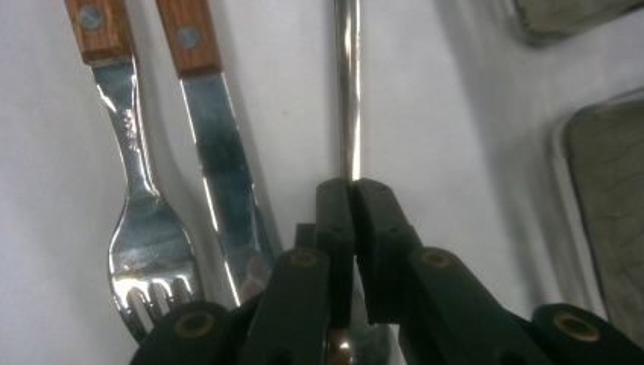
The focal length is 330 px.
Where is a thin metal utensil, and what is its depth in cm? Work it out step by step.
Pixel: (237, 222)
Edges: (197, 153), (240, 141)
Size in the image = √((240 - 197)² + (153 - 141)²) = 45 px
Actual size ≈ 1.4 cm
Distance = focal length × actual size / size in the image = 330 × 1.4 / 45 = 10.3 cm
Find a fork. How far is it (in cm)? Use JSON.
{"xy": [152, 272], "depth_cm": 9.3}
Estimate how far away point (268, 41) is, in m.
0.105
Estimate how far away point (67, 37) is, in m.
0.100
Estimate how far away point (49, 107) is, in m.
0.101
